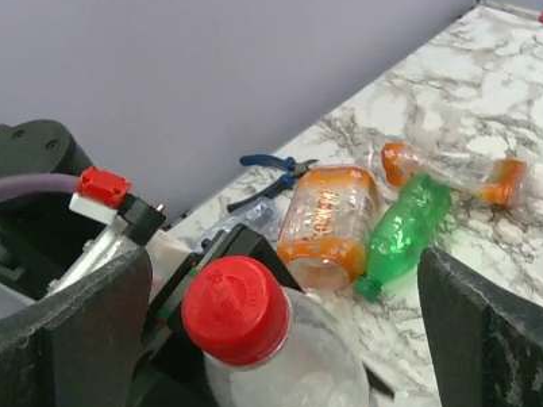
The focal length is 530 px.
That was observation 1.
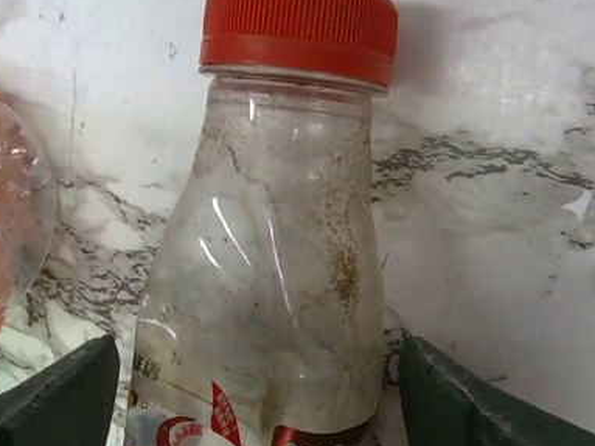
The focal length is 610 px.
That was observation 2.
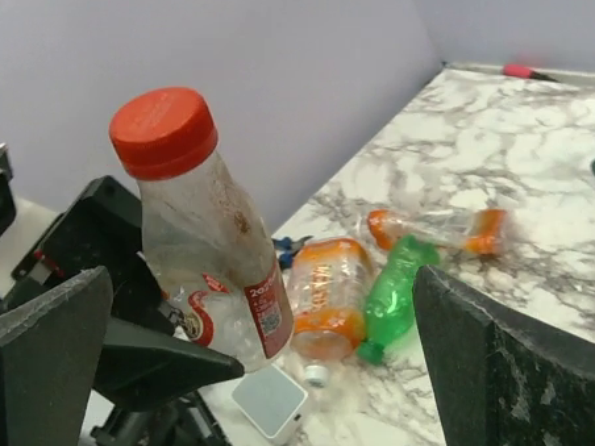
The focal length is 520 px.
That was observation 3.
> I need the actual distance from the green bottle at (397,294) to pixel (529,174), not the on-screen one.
~259 mm
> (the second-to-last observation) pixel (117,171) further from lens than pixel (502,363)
Yes
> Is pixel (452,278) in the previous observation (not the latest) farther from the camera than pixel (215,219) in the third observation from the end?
No
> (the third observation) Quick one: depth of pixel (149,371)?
~267 mm
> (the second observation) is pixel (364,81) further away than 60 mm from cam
Yes
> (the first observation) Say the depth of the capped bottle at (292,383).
~214 mm
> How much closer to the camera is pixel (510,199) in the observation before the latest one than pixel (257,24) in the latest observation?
666 mm
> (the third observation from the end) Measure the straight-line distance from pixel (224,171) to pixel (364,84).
~294 mm
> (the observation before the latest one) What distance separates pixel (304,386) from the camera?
~122 mm
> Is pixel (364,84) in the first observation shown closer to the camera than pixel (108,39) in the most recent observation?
No
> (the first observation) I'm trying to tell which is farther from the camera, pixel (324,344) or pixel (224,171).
Pixel (224,171)
